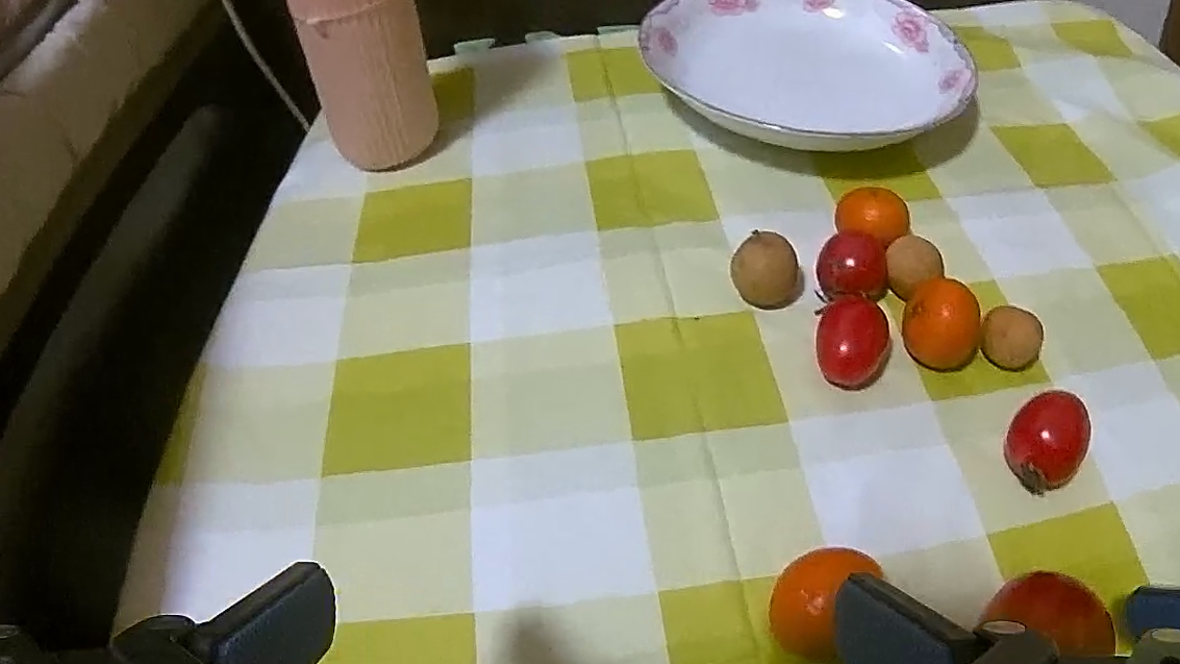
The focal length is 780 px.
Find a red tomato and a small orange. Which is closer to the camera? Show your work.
Red tomato: at (1046, 443), depth: about 23.2 cm
Small orange: at (802, 598), depth: about 20.4 cm
Comparison: 20.4 < 23.2
Closer to the camera: small orange
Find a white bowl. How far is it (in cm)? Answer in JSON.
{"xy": [802, 63], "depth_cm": 41.4}
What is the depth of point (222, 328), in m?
0.318
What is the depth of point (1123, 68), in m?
0.390
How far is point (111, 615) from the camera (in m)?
0.238
